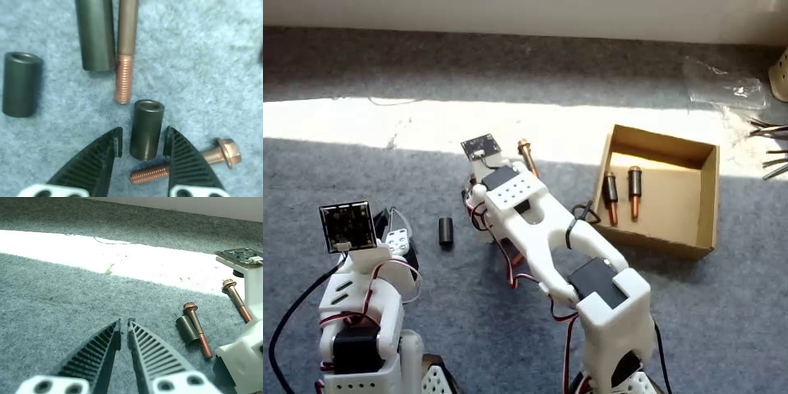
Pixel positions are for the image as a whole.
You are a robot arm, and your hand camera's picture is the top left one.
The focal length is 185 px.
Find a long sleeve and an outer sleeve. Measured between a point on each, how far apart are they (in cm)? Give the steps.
Long sleeve: at (95, 32), depth ≈ 8.7 cm
Outer sleeve: at (21, 84), depth ≈ 9.9 cm
Gap across the image ≈ 4.8 cm
Depth gap = 9.9 − 8.7 = 1.2 cm
Straight-line distance = √(gap across the image² + depth gap²) = √(4.8² + 1.2²) = 4.9 cm
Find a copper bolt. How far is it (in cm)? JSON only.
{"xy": [213, 155], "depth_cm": 11.8}
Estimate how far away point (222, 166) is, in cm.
13.2
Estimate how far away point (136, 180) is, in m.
0.13
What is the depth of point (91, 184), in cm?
7.7
